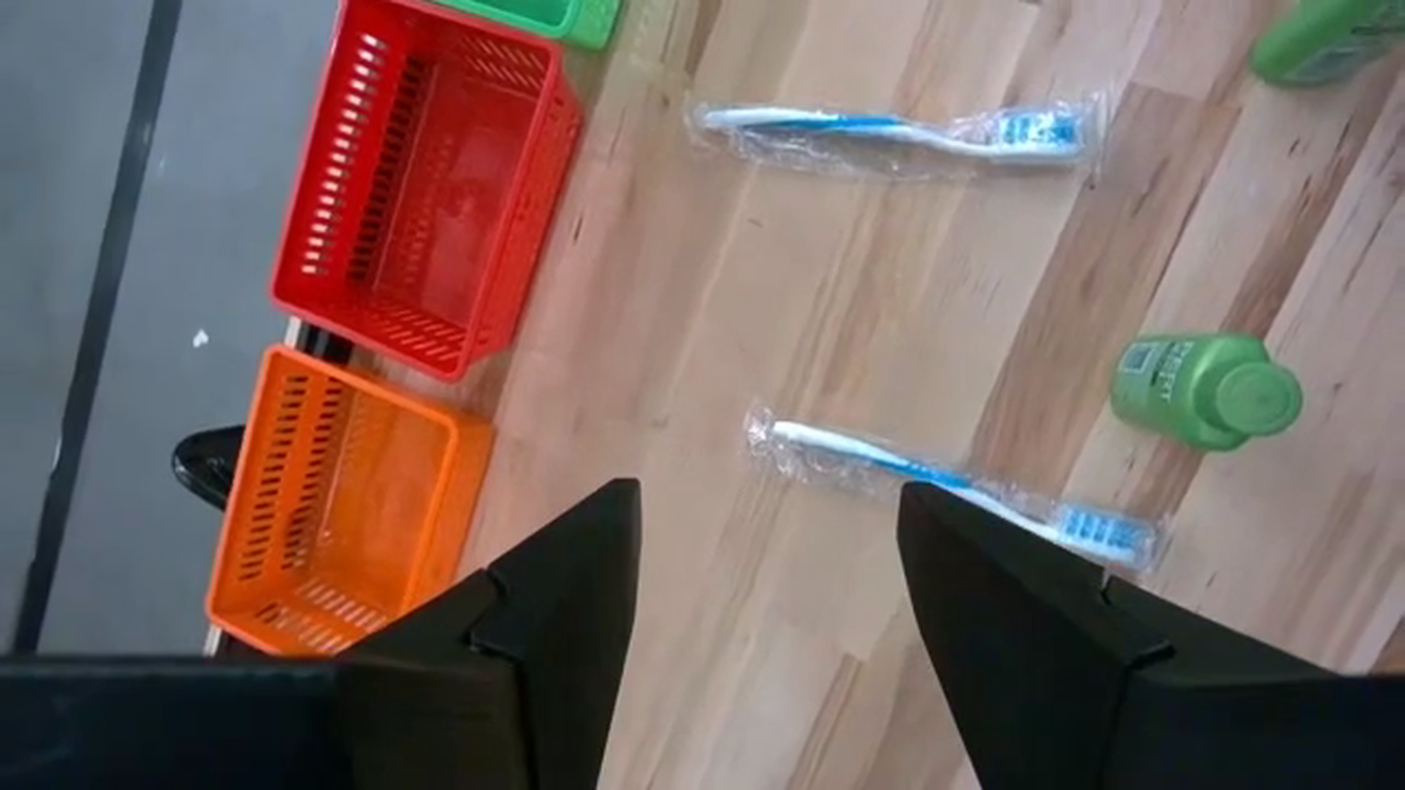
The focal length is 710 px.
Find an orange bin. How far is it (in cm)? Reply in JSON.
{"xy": [363, 461], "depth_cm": 39.1}
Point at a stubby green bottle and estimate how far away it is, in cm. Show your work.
Location: (1201, 387)
Edges: (1206, 334), (1206, 448)
Size in the image = 448 − 334 = 114 px
Real size ≈ 3.7 cm
Distance = focal length × real size / size in the image = 710 × 3.7 / 114 = 23.0 cm
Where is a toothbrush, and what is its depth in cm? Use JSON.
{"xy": [1085, 529], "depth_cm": 29.9}
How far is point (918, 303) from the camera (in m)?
0.32
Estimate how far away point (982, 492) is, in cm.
31.3
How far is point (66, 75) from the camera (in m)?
1.51
